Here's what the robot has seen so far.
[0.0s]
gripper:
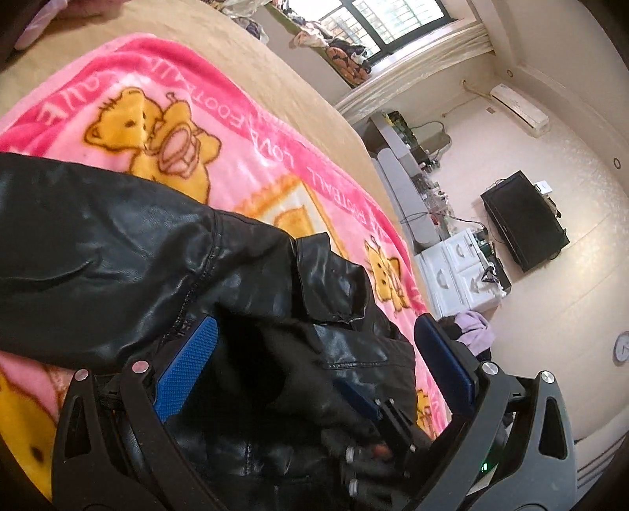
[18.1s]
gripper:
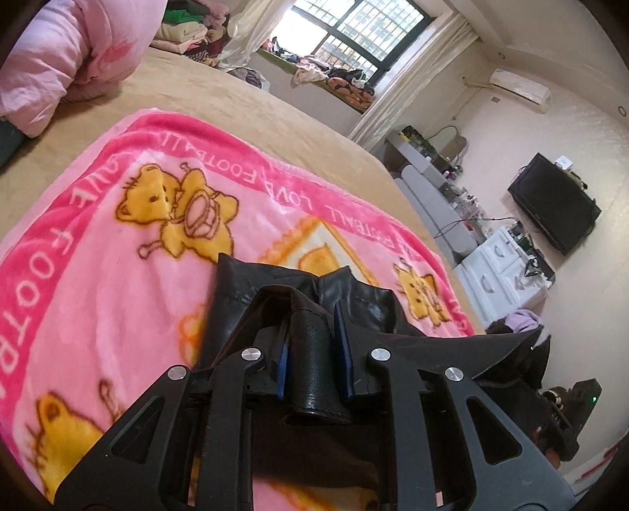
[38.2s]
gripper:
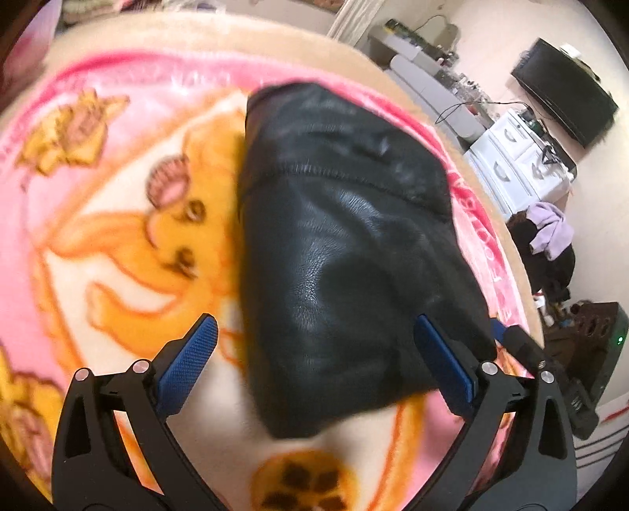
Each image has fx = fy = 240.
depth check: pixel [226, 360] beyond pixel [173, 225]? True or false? false
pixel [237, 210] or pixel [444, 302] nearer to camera pixel [444, 302]
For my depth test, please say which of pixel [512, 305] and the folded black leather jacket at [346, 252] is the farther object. pixel [512, 305]
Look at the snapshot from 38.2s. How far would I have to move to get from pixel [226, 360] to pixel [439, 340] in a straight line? 5.6 inches
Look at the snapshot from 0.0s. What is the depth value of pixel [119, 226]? 5.9 inches
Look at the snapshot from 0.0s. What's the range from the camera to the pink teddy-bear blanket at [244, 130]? 16.0 inches
